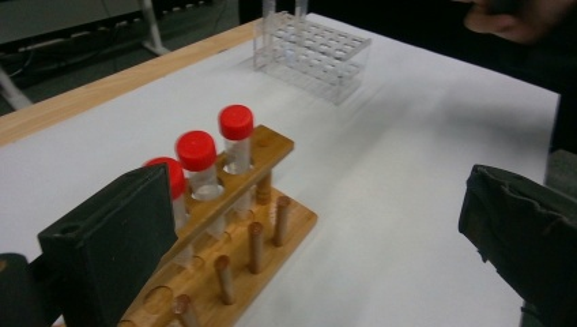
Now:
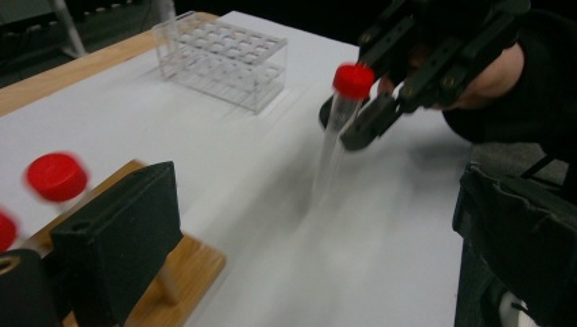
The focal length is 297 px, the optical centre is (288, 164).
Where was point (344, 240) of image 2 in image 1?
[420, 219]
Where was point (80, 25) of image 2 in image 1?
[159, 22]
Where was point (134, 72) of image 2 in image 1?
[229, 62]
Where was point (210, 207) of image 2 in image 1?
[300, 178]
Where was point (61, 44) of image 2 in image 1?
[143, 38]
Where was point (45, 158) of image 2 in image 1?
[231, 108]
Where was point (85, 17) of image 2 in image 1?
[163, 15]
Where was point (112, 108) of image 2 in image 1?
[213, 90]
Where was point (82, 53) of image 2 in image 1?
[159, 47]
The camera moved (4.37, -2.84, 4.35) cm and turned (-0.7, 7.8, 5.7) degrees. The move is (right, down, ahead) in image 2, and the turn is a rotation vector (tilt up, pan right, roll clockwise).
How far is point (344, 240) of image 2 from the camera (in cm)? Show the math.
Same point in image 1: (420, 219)
Lens distortion: small
Without the rotation = (420, 219) rotated by (0.7, -7.8, -5.7) degrees = (378, 202)
Parallax in y = 202 - 240 = -38 px
Pixels from centre = 202 - 164 = 38 px
Depth = (focal length · move down - pixels from centre · move ahead) / parallax = (297 · (-2.84) - 38 · 4.35) / (-38) = (-843.48 - 165.3) / (-38) = -1008.78 / (-38) = 26.5 cm
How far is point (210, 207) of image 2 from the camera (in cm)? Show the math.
Same point in image 1: (300, 178)
Lens distortion: small
Without the rotation = (300, 178) rotated by (0.7, -7.8, -5.7) degrees = (261, 175)
Parallax in x = 261 - 210 = 51 px
Pixels from centre = 261 - 288 = -27 px
Depth = (focal length · move right - pixels from centre · move ahead) / parallax = (297 · 4.37 - (-27) · 4.35) / 51 = (1297.89 - (-117.45)) / 51 = 1415.34 / 51 = 27.8 cm
